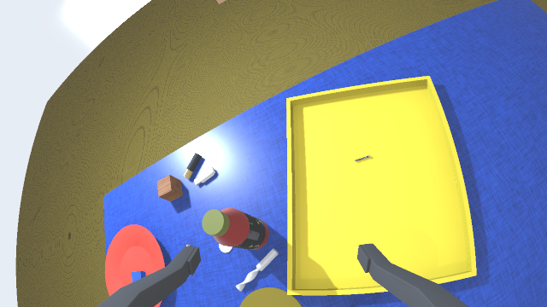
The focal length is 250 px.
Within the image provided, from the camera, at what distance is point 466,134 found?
0.305 meters

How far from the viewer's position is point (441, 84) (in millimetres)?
351

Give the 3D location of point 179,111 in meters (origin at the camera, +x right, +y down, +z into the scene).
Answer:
(-0.674, -0.305, 1.692)

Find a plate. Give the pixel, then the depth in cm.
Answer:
[132, 257], 42.5 cm

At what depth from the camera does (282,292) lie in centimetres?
31.1

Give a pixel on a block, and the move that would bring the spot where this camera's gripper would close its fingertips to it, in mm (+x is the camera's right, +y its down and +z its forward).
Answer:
[138,275], offset (-263, 166, 232)

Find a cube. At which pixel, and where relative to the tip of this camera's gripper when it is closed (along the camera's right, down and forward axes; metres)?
(169, 188), offset (-0.191, -0.006, 0.265)

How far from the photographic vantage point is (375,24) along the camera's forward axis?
4.608 feet

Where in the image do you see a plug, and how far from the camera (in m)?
(204, 176), 0.432 m

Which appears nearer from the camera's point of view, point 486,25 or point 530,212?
point 530,212

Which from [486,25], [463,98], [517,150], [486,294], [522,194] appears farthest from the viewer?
[486,25]

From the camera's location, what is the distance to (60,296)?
4.772 feet

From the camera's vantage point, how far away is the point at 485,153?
0.926 feet

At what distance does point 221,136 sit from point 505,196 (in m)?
0.498

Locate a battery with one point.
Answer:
(191,165)

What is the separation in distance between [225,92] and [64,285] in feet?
7.467

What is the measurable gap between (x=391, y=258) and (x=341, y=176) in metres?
0.139

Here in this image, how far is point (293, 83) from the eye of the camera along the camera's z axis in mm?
1419

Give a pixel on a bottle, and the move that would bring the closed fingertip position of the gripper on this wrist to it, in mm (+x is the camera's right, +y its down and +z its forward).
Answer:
(236, 228), offset (-47, 21, 126)

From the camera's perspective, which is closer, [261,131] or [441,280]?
[441,280]

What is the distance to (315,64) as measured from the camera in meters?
1.425

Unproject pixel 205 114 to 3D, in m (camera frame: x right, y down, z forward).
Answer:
(-0.444, -0.254, 1.575)

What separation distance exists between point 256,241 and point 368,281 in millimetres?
161
